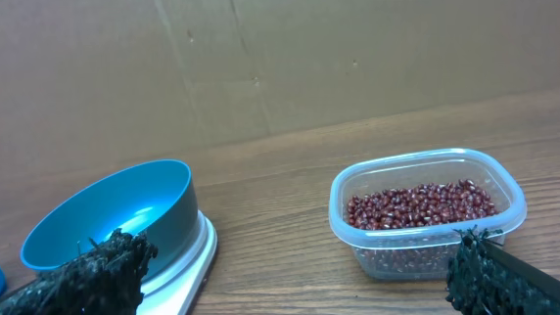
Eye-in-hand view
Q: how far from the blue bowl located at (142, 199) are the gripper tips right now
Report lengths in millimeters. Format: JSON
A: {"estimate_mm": 378}
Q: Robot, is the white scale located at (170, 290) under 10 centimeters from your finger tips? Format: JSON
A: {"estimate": false}
